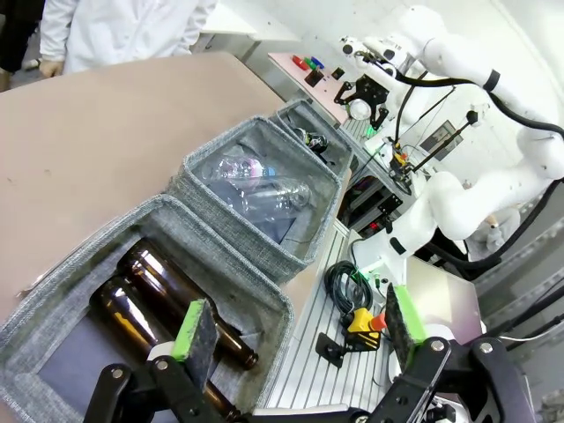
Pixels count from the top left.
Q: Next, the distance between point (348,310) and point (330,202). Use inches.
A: approx. 14.2 inches
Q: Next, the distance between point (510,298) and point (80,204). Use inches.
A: approx. 135.2 inches
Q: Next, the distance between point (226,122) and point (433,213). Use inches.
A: approx. 23.0 inches
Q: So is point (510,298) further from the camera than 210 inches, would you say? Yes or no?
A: no
